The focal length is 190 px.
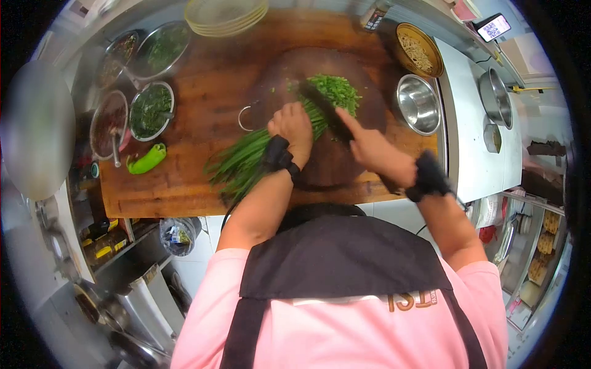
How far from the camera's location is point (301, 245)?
0.196 metres

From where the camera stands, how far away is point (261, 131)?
1.306 feet

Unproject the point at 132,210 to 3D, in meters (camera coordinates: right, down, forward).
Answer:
(-0.501, 0.068, 0.445)

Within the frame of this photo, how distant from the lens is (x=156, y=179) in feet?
1.416

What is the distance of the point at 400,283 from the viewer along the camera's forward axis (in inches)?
5.63

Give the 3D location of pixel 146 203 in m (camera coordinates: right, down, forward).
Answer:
(-0.421, 0.042, 0.442)

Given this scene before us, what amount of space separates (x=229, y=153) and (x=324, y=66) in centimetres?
31.6

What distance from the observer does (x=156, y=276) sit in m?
0.746

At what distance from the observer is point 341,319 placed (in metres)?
0.120

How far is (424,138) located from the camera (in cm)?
46.8

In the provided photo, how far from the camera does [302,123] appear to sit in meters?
0.352

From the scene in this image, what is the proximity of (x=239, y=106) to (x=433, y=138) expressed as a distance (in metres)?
0.606

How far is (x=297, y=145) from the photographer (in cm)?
34.7

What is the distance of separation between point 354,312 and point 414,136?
20.78 inches

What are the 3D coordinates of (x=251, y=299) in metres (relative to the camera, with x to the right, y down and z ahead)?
(-0.033, 0.097, 0.144)

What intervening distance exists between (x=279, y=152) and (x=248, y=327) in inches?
10.34

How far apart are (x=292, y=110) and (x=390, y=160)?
0.696 feet
